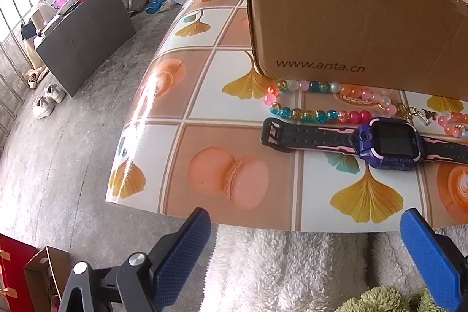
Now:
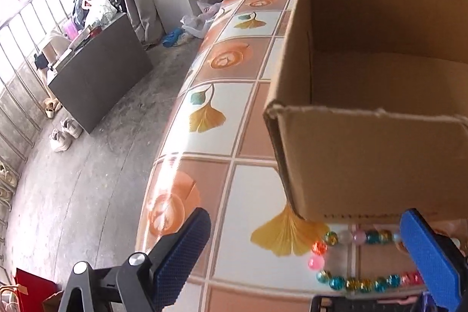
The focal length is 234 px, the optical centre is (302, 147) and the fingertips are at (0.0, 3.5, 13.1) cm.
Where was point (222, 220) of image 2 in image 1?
[201, 82]
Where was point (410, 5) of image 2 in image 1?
out of view
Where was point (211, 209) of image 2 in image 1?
[193, 76]
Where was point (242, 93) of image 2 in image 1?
[224, 13]
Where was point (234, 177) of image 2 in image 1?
[213, 57]
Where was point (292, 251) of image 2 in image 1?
[252, 96]
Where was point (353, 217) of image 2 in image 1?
[298, 65]
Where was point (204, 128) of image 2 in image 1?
[194, 33]
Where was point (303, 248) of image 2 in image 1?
[261, 93]
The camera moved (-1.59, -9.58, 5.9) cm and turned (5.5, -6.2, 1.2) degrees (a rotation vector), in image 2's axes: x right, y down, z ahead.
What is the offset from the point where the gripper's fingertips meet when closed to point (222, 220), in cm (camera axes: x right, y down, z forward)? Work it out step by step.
Same point in image 1: (201, 82)
Lens distortion: too large to triangulate
Estimated depth ≈ 16.0 cm
Right of the camera ≈ -5.9 cm
Down from the camera ≈ 5.4 cm
Offset = (right, down, depth) − fingertips = (-5.9, 5.4, 16.0) − (0.0, 3.5, 13.1) = (-5.9, 1.9, 2.9) cm
Is that point where the fingertips would close? no
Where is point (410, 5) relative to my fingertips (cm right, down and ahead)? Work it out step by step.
Same point in image 1: out of view, so can't triangulate
Estimated depth ≈ 22.8 cm
Right of the camera ≈ 13.5 cm
Down from the camera ≈ -17.6 cm
Offset = (right, down, depth) − fingertips = (13.5, -17.6, 22.8) − (0.0, 3.5, 13.1) = (13.5, -21.1, 9.7) cm
Is that point where the fingertips would close? no
